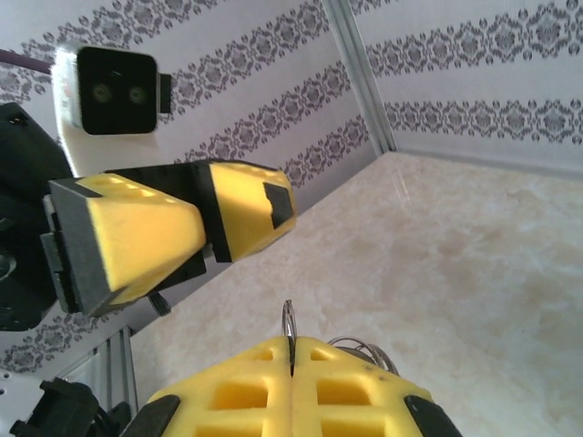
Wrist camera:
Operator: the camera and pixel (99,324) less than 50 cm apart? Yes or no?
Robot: no
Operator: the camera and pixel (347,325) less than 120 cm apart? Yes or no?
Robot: yes
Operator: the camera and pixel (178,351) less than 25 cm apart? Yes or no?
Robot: no
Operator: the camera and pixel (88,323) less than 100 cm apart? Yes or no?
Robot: yes
